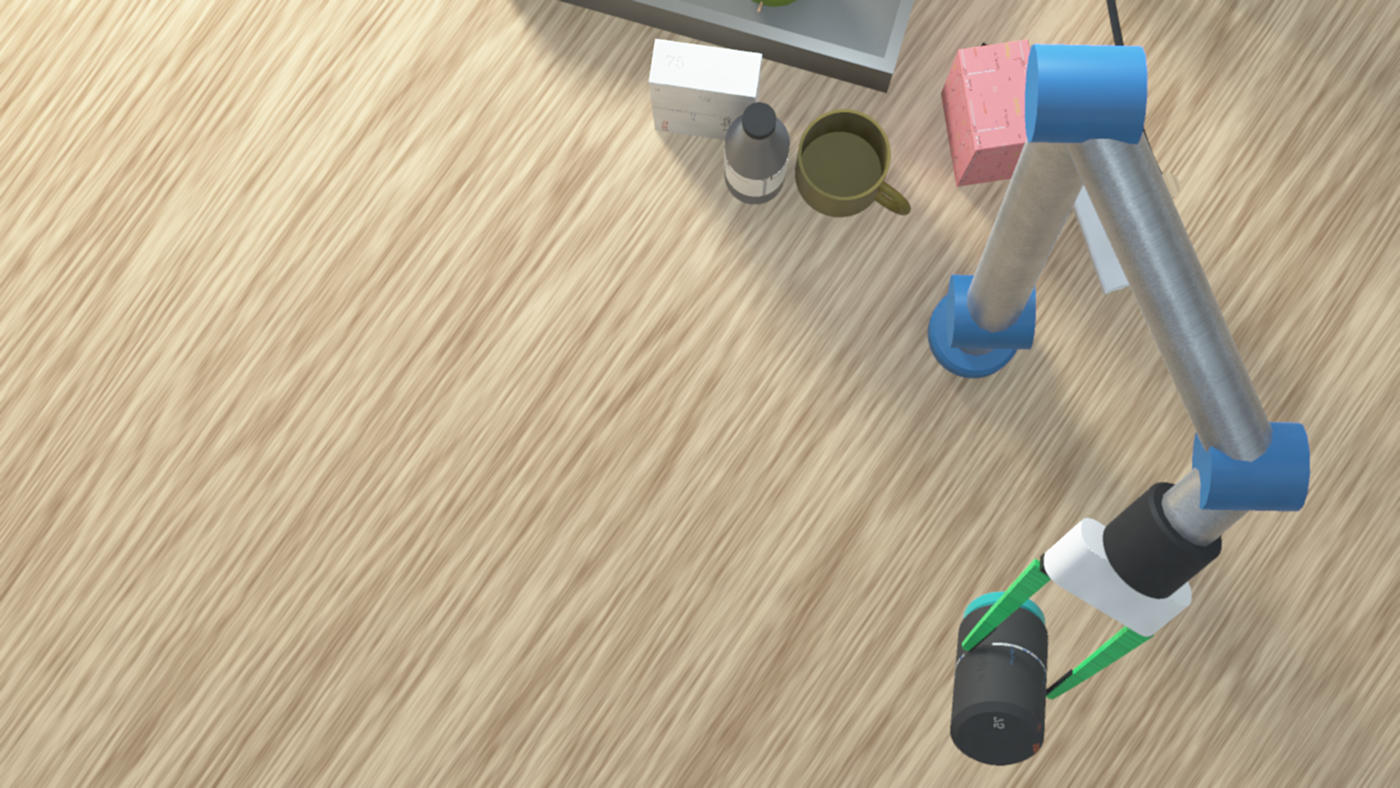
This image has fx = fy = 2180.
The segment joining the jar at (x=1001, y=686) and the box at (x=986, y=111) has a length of 2ft.
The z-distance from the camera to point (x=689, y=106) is 7ft.
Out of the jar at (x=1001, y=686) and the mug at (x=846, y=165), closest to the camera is the jar.
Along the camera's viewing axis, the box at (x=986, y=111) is 6ft out.
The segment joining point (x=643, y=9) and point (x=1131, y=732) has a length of 3ft.
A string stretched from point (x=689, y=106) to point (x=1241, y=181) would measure 2ft.
